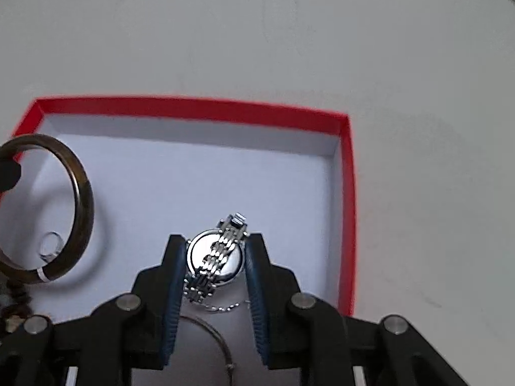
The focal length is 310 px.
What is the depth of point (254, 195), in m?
0.17
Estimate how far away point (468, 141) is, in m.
0.18
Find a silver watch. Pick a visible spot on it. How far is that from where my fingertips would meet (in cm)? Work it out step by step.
Where the fingertips would meet: pixel (218, 247), depth ≈ 12.9 cm
Silver watch: pixel (216, 260), depth ≈ 11.9 cm
Forward = object depth - fingertip depth = 11.9 - 12.9 = -1.0 cm
Right of the fingertips ≈ -0.1 cm
Down from the fingertips ≈ 0.3 cm
Straight-line distance = √(forward² + right² + down²) = √((-1.0)² + (-0.1)² + 0.3²) = 1.0 cm
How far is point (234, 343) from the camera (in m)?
0.13
